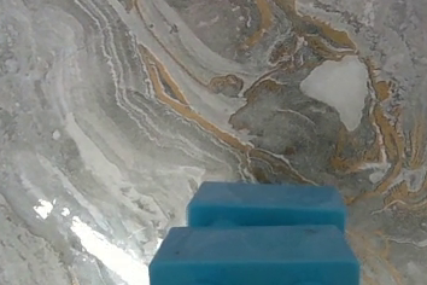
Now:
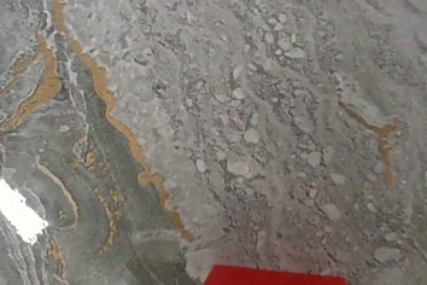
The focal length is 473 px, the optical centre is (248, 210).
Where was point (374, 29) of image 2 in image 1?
out of view
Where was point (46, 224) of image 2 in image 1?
out of view
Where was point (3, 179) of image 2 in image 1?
out of view
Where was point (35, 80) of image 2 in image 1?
out of view
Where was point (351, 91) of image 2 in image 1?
out of view
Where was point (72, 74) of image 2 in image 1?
out of view
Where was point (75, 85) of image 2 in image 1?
out of view
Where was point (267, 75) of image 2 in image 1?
out of view
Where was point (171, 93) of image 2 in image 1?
out of view
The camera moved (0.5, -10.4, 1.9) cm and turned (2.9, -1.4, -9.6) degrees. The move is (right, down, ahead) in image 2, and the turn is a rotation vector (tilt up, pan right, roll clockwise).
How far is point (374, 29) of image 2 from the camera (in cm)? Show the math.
Same point in image 1: out of view, so can't triangulate
Depth ~ 9.7 cm
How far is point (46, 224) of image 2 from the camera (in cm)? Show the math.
Same point in image 1: out of view, so can't triangulate
Depth ~ 11.6 cm
